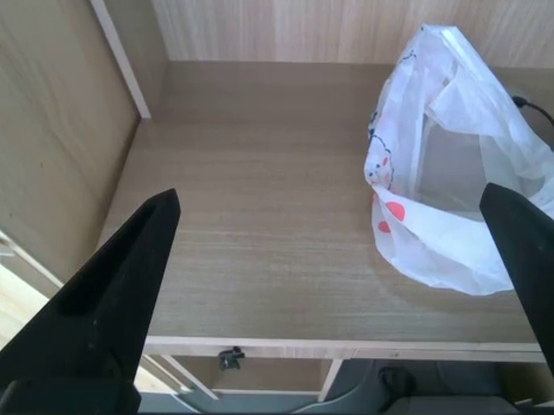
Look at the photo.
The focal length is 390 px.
camera range to point (272, 162): 0.545 metres
farther from lens, point (13, 358) or point (240, 245): point (240, 245)
foreground pick, point (184, 337) vs point (140, 122): point (184, 337)
camera-to-point (182, 83) distance: 0.648 metres
measured depth of point (111, 196): 0.540 metres
direct distance point (111, 196)–point (140, 122): 0.128 metres
